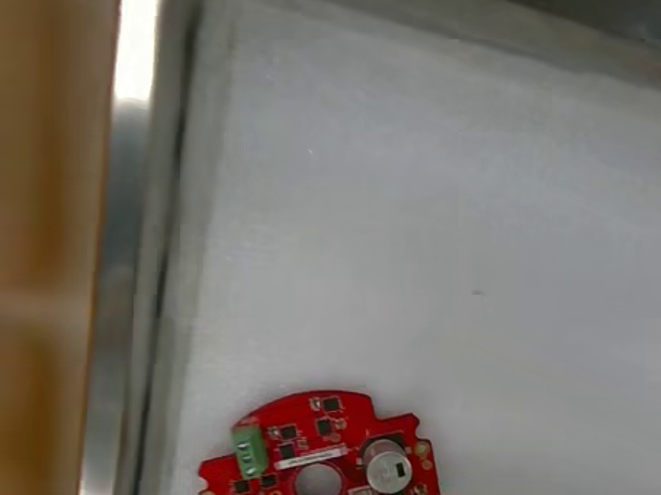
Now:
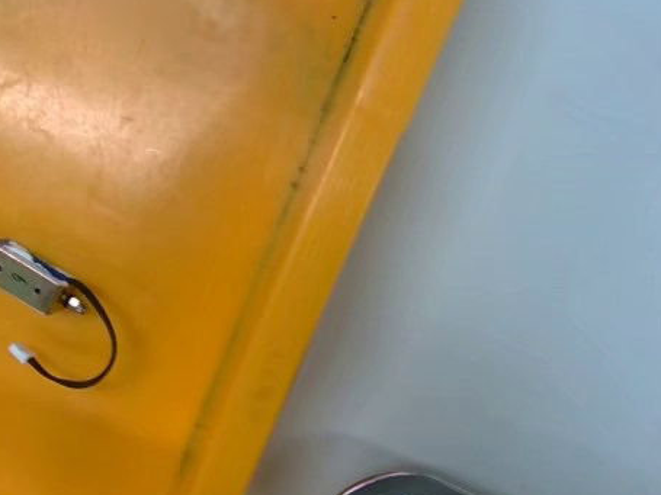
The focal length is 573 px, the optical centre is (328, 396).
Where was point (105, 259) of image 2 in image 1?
out of view
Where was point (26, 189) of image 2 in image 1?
out of view
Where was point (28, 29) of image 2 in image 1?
out of view
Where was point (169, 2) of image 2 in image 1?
out of view
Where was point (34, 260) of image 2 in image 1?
out of view
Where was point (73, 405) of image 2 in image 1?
out of view
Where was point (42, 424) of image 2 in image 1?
out of view
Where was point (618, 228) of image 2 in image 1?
out of view
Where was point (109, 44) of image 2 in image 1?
out of view
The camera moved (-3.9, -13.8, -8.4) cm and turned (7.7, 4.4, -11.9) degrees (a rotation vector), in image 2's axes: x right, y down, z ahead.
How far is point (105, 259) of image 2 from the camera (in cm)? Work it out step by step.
Match in image 1: out of view, so can't triangulate
Estimated depth ~ 22.1 cm
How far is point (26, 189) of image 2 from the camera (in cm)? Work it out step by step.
Match in image 1: out of view, so can't triangulate
Estimated depth ~ 21.1 cm
